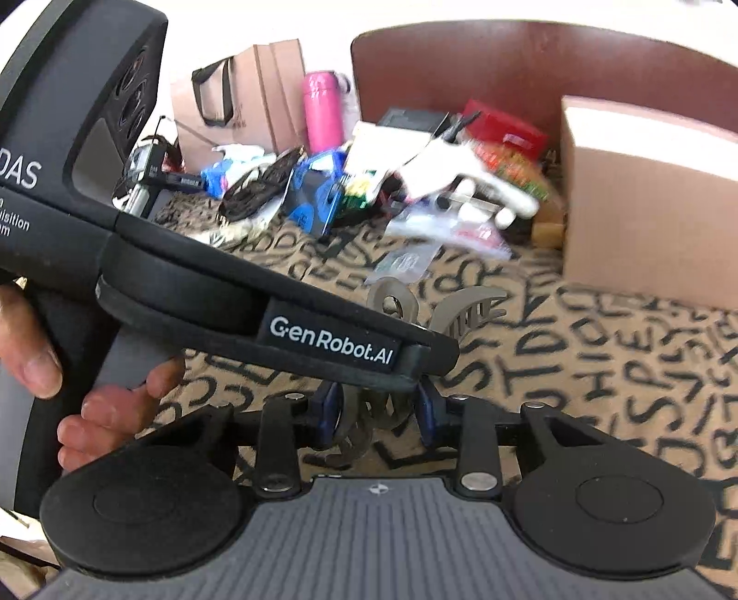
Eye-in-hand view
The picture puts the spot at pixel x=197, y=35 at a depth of 57.7 centimetres.
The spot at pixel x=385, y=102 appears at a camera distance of 51.5 centimetres.
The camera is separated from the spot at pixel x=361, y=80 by 50.9 centimetres.
